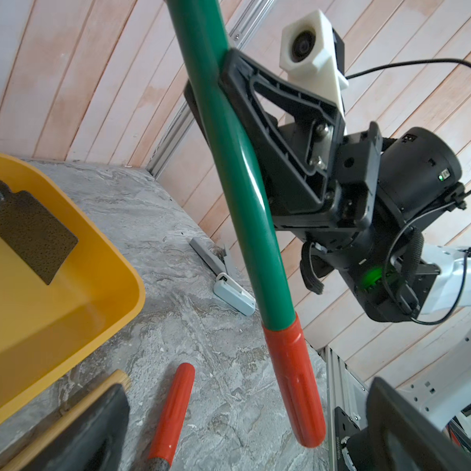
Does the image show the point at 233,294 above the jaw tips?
Yes.
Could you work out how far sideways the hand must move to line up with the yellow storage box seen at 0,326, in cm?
Left 23.7 cm.
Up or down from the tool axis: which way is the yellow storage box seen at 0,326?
Down.
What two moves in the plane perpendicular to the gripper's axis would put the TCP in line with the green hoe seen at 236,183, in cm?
Left 0.5 cm / up 5.5 cm.
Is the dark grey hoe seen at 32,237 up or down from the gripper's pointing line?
Down.
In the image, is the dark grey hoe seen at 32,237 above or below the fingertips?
Above.
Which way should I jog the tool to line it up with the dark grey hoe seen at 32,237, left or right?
Left.
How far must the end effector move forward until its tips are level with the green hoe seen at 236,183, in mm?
58 mm.
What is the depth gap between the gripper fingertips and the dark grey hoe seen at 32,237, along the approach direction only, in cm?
21.4 cm.
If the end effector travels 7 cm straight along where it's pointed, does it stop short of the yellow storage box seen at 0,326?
Yes.
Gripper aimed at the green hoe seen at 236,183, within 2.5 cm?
No.
